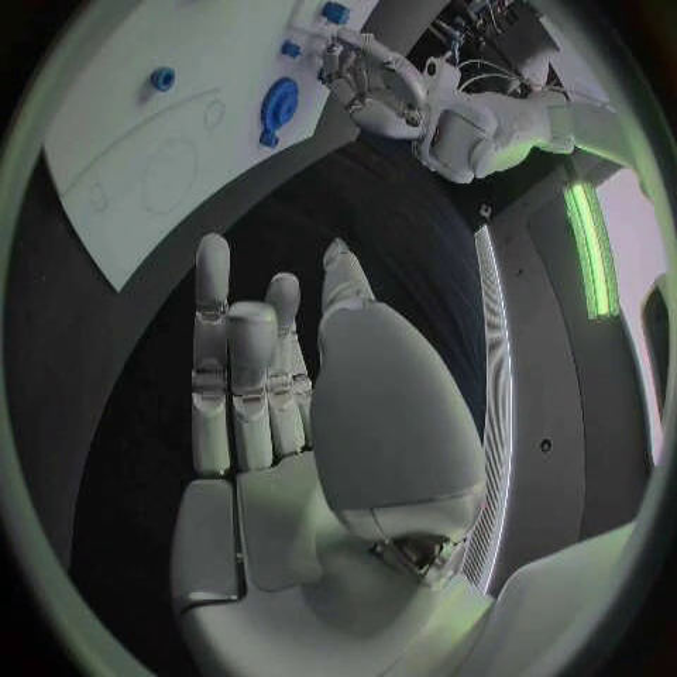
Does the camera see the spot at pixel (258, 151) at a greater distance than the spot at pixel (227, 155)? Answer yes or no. Yes
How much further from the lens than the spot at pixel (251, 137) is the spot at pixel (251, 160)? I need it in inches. 1.2 in
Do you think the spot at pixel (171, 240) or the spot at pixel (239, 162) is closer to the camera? The spot at pixel (171, 240)
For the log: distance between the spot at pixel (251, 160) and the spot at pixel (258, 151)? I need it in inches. 0.6 in
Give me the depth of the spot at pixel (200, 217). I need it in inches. 7.7 in
